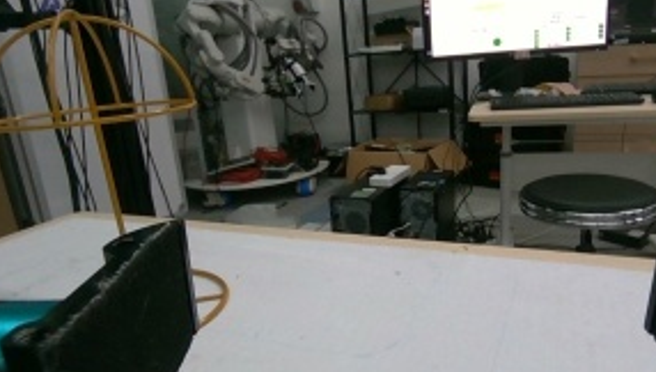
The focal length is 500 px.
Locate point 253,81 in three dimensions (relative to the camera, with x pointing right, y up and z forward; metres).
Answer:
(-0.427, 0.606, 2.990)

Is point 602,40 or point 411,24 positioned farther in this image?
point 411,24

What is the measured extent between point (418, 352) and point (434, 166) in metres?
2.374

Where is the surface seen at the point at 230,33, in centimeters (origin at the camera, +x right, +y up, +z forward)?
(-56.1, 88.8, 301.4)

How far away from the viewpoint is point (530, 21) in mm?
1628

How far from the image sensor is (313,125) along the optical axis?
12.083 ft

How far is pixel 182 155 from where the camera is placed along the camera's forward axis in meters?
3.327

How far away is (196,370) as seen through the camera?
14.11 inches

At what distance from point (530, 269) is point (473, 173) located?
254.5cm

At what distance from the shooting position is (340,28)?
346.4 cm

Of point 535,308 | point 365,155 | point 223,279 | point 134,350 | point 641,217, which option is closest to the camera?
point 134,350

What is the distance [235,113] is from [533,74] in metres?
1.788

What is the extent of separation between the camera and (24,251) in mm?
655

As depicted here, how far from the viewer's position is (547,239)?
80.64 inches

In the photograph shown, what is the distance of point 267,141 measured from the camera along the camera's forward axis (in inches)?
135.49

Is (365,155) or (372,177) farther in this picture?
(365,155)

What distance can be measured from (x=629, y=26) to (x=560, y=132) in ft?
3.352

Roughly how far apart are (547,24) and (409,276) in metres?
1.447

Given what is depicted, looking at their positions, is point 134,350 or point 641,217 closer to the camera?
point 134,350

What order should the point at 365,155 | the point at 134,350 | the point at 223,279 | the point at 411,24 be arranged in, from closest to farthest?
the point at 134,350 → the point at 223,279 → the point at 365,155 → the point at 411,24

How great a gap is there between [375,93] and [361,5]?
0.577 m

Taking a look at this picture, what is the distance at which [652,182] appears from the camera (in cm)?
160.6

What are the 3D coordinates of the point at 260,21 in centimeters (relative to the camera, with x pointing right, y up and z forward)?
(-40.2, 99.2, 311.9)
